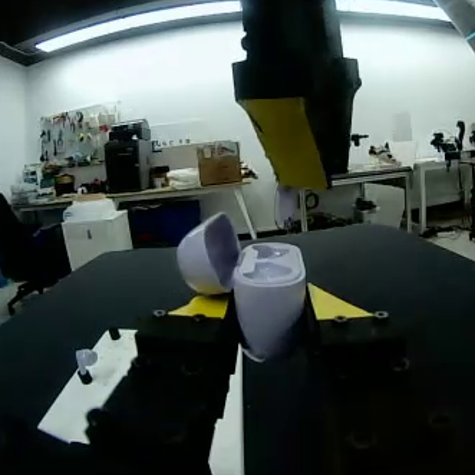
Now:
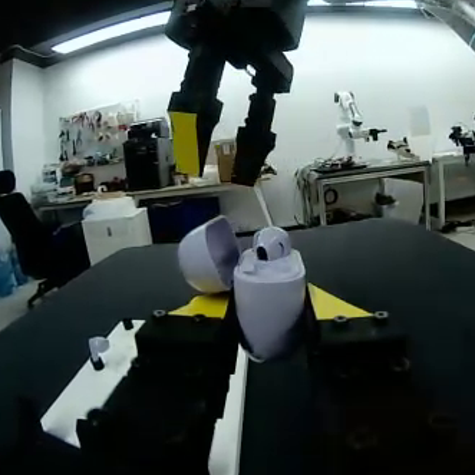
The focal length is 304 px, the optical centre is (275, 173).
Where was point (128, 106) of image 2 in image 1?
[110, 107]
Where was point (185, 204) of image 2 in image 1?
[165, 207]
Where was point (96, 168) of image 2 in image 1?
[77, 169]
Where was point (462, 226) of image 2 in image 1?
[443, 231]
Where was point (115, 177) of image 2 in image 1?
[95, 178]
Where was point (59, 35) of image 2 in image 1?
[44, 32]
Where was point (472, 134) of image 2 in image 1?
[454, 140]
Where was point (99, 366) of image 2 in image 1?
[87, 380]
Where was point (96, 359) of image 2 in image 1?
[84, 372]
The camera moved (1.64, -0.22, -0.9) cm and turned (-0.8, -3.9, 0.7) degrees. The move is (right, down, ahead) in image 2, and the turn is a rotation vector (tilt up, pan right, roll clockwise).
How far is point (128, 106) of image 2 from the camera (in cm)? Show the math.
Same point in image 1: (110, 107)
Lens distortion: too large to triangulate
Estimated depth ≈ 303.5 cm
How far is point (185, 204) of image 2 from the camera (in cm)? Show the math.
Same point in image 1: (165, 207)
Lens distortion: too large to triangulate
Estimated depth ≈ 276.2 cm
